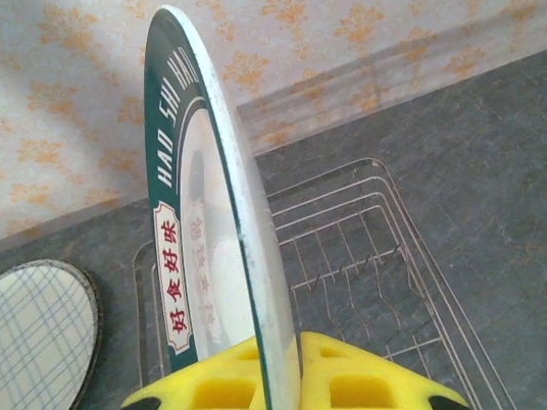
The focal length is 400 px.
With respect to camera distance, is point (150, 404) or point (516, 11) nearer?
point (150, 404)

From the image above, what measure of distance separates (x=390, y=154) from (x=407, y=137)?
37 millimetres

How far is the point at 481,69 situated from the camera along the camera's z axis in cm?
56.2

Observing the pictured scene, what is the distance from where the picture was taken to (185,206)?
0.190 metres

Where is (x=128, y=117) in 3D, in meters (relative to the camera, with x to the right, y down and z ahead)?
(-0.181, -0.109, 0.504)

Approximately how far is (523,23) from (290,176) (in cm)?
37.2

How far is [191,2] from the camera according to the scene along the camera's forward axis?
15.60 inches

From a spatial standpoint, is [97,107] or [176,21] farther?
[97,107]

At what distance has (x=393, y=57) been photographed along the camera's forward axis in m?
0.511

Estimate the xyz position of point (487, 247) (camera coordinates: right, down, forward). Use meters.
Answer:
(0.254, 0.050, 0.460)

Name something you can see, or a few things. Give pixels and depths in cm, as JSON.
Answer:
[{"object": "plate", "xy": [206, 196], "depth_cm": 16.9}]

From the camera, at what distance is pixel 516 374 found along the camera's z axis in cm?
39.7

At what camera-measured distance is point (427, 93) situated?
579 millimetres

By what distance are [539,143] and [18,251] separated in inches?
31.46

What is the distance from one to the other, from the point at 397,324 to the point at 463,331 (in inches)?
2.80

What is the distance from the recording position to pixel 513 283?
0.435 meters

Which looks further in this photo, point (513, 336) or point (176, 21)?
point (513, 336)

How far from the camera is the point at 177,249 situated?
0.206 m
